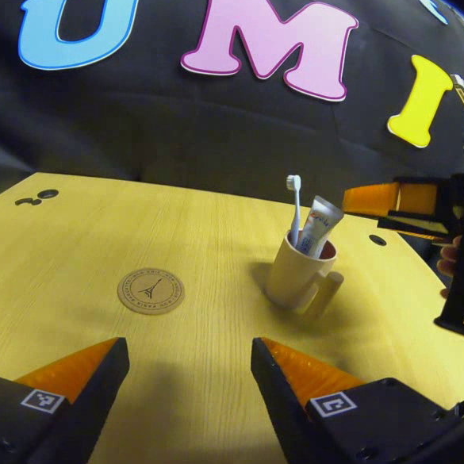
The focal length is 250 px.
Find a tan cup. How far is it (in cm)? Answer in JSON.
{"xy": [302, 283], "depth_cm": 29.7}
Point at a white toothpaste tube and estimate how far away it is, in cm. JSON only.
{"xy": [327, 214], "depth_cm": 25.3}
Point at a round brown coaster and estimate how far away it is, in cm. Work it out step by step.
Pixel: (151, 289)
Edge pixels: (117, 291), (183, 291)
Apparent size = 183 - 117 = 66 px
Real size ≈ 9.0 cm
Distance = focal length × real size / apparent size = 250 × 9.0 / 66 = 34.1 cm
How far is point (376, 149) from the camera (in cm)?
47.5
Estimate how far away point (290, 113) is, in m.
0.46
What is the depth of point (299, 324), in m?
0.30
